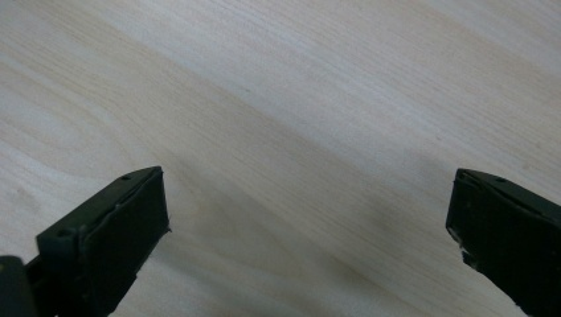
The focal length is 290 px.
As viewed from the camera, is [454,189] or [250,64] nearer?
[454,189]

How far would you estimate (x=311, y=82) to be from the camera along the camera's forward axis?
4.84 inches

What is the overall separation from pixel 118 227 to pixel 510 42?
17.1 centimetres

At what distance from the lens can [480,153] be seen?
123 millimetres

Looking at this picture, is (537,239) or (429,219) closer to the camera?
(537,239)

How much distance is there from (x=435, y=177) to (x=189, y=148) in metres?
0.104

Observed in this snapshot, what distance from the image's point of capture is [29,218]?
0.363 feet

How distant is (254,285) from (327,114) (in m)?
0.076

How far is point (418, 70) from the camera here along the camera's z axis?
0.126m

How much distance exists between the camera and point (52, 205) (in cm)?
11.2

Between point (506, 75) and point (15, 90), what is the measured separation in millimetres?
210

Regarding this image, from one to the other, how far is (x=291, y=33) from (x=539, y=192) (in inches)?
5.01

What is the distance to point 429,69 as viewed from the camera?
12.7 centimetres

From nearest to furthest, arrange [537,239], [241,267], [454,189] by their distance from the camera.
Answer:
[537,239], [454,189], [241,267]

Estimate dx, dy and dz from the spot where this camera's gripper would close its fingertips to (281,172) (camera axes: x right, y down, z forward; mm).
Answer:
(-8, -1, 6)

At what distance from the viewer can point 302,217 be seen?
0.117 m

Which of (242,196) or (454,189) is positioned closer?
(454,189)

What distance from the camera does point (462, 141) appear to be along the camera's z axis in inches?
4.85

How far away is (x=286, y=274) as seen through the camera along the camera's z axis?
0.374ft

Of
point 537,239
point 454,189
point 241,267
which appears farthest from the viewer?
point 241,267

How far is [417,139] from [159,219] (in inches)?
4.14

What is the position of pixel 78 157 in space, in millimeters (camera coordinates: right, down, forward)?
(-80, 0, 114)

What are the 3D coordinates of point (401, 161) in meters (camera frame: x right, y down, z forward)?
(0.051, 0.002, 0.121)

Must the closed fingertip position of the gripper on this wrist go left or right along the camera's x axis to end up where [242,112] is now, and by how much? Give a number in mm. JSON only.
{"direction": "left", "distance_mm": 24}

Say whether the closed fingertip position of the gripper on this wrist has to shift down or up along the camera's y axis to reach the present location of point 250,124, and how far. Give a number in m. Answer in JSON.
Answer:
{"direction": "up", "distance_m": 0.020}

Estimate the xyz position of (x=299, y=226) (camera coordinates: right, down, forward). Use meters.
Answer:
(0.008, 0.028, 0.116)

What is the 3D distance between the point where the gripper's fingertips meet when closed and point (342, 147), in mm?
22
